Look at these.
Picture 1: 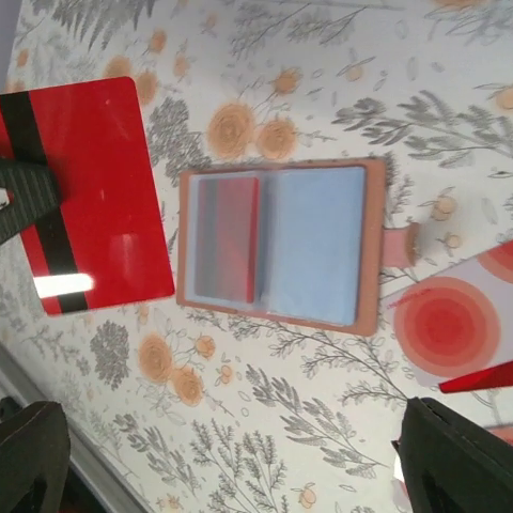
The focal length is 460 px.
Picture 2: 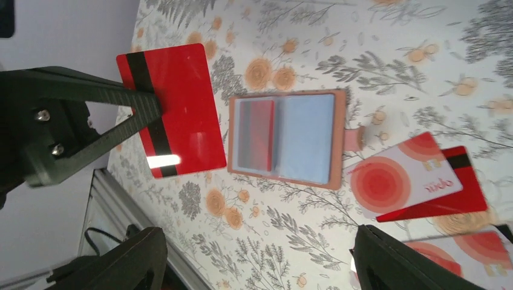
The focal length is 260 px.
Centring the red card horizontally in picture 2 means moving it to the right.
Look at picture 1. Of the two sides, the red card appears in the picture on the left.
